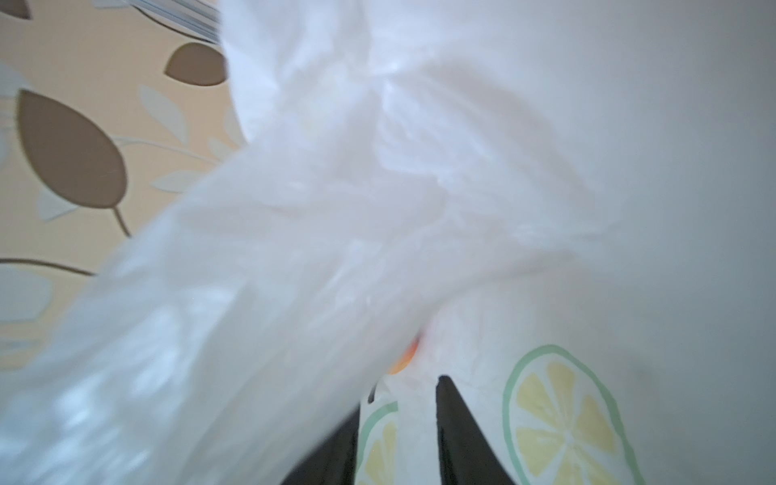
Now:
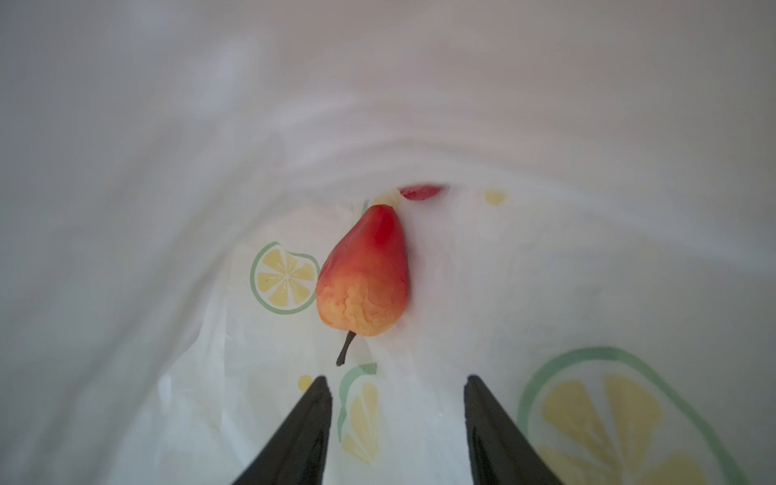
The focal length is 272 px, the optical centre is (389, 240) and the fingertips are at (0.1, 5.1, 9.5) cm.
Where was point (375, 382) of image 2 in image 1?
[395, 419]
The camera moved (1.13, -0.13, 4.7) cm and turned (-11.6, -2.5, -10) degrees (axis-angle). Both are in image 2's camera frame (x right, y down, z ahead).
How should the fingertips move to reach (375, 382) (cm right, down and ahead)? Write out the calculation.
Match in image 1: (395, 419)
Lens distortion: small, but non-square pixels can throw off triangulation
Depth by eye ~ 15.4 cm
Right of the camera ~ -0.8 cm
Down from the camera ~ 7.5 cm
Offset = (right, down, depth) - fingertips = (-0.8, 7.5, 15.4) - (0.1, 5.1, 9.5) = (-0.9, 2.4, 5.9) cm
Would closing now pinch that exact spot? no
